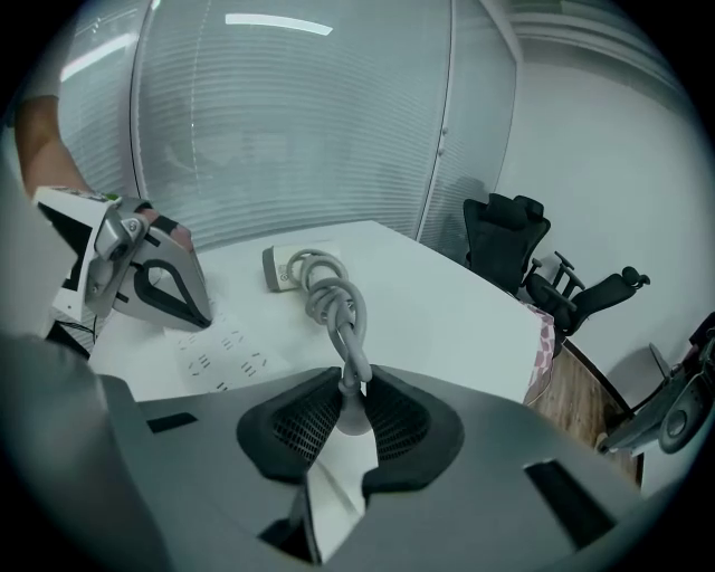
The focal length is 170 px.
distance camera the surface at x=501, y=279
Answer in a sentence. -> The range from the camera to the surface at x=501, y=279 is 33.8 inches.
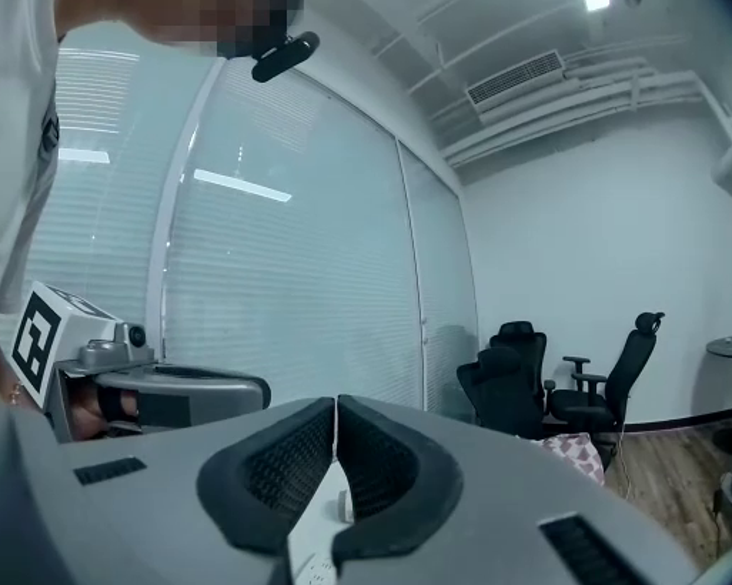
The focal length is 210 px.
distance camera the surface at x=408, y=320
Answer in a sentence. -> The range from the camera to the surface at x=408, y=320 is 42.1 inches.
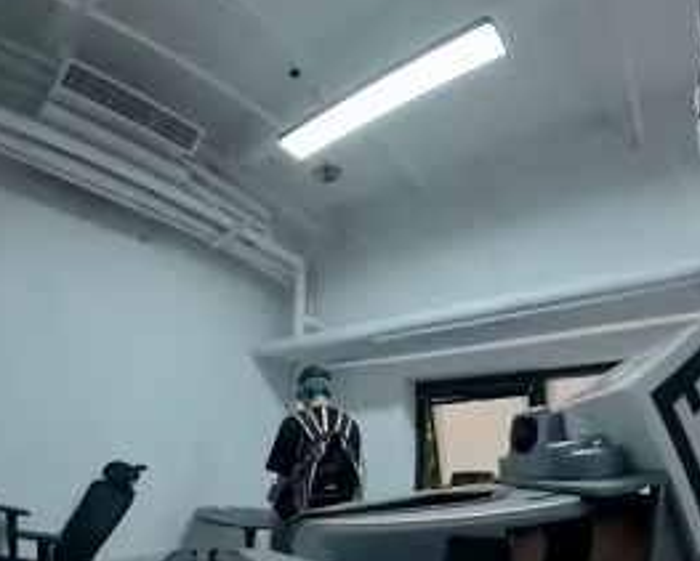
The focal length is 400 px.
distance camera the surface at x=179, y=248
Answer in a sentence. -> The range from the camera to the surface at x=179, y=248 is 117.6 inches.
